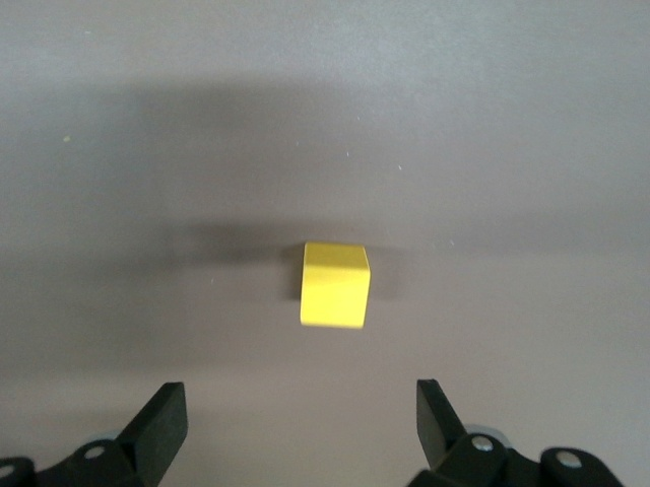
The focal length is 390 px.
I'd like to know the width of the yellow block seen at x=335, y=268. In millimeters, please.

About 51 millimeters

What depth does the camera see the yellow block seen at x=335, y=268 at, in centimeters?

About 29.6 centimeters

